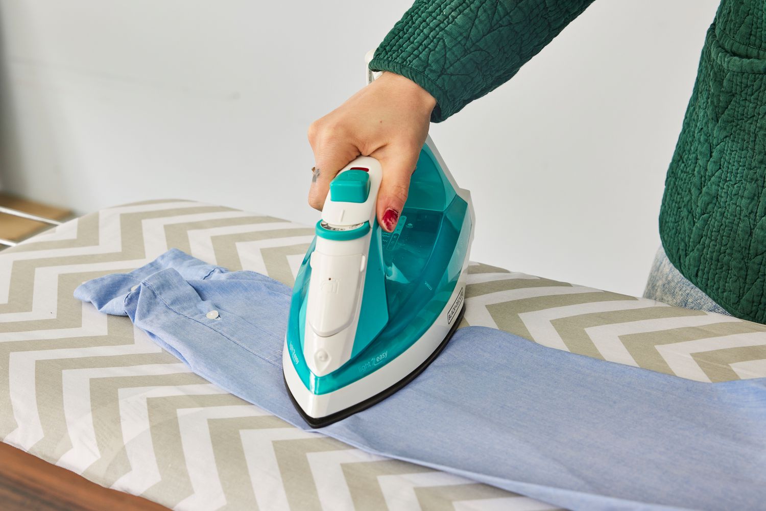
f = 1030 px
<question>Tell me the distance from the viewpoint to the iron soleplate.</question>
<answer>71.9 centimeters</answer>
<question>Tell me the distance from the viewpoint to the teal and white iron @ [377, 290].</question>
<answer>72.1 centimeters</answer>
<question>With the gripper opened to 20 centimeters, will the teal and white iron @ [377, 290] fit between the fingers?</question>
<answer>yep</answer>
